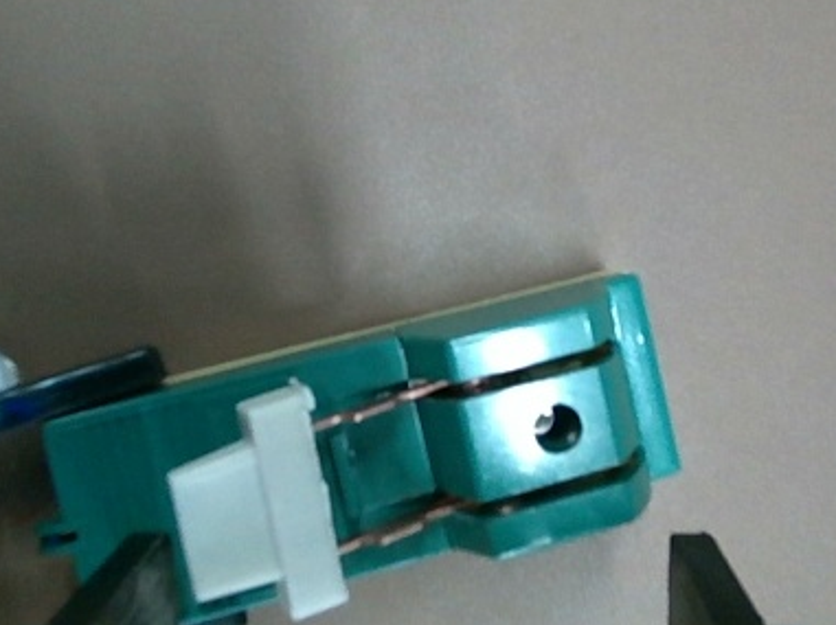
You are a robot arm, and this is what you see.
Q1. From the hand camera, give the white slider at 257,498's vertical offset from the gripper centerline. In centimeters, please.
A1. 2.1 cm up

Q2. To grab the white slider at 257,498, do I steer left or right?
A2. Left

